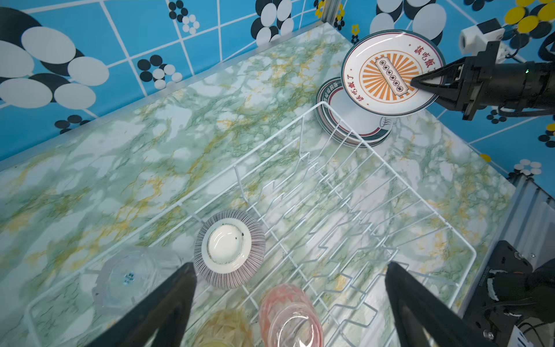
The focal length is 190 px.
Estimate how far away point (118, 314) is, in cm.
20.3
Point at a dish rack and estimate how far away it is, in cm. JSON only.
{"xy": [342, 214], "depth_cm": 40.1}
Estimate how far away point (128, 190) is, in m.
0.357
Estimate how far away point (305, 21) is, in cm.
65.6
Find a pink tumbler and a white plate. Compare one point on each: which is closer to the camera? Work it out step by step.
Pink tumbler: pixel (290, 323), depth ≈ 22.1 cm
White plate: pixel (392, 55), depth ≈ 38.4 cm
Comparison: 22.1 < 38.4
Answer: pink tumbler
